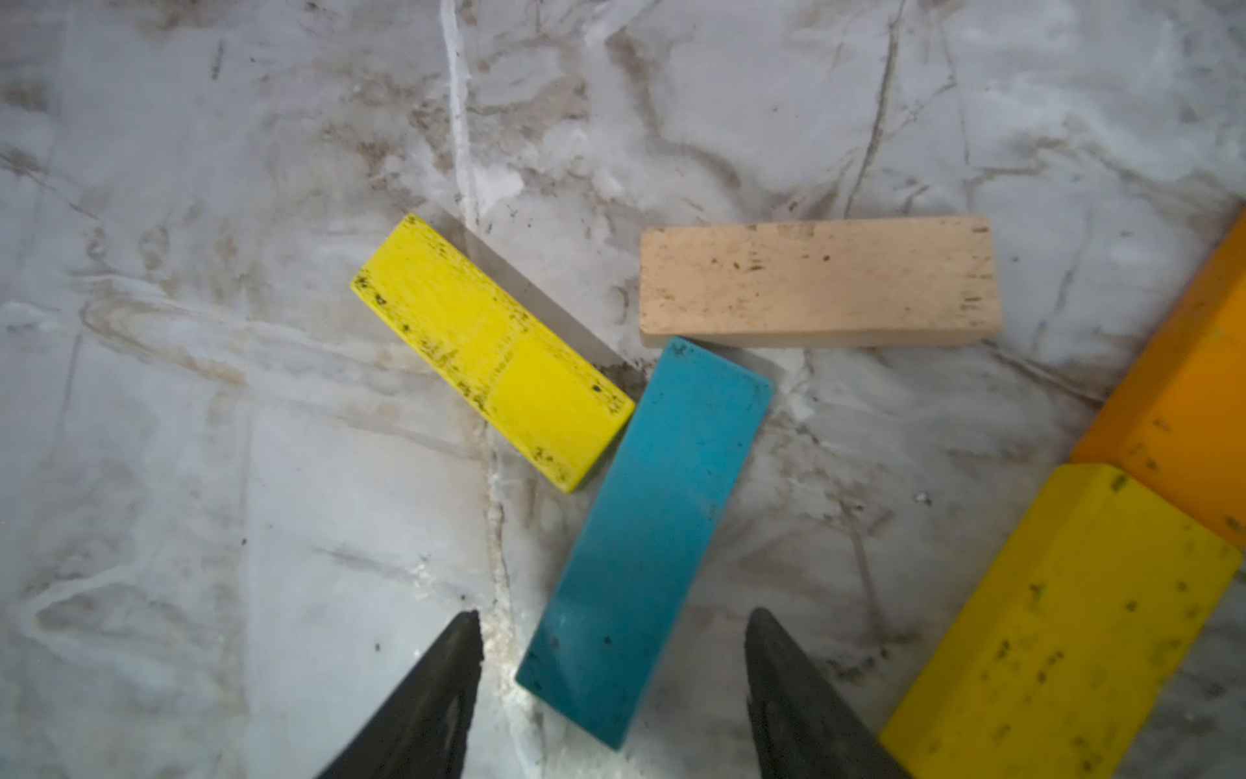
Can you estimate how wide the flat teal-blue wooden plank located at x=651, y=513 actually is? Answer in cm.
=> It measures about 2.9 cm.
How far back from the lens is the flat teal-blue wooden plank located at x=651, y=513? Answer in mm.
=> That's 109 mm.
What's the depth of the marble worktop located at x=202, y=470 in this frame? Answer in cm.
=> Close to 14.2 cm.
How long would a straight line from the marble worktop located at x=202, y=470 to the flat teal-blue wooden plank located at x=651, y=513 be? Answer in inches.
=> It comes to 5.8 in.
